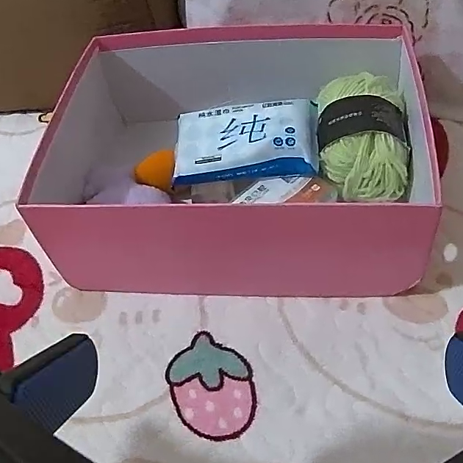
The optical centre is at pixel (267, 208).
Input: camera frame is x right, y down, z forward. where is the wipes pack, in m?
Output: (-0.020, -0.060, 0.437)
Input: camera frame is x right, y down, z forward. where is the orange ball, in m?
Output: (-0.095, -0.039, 0.458)
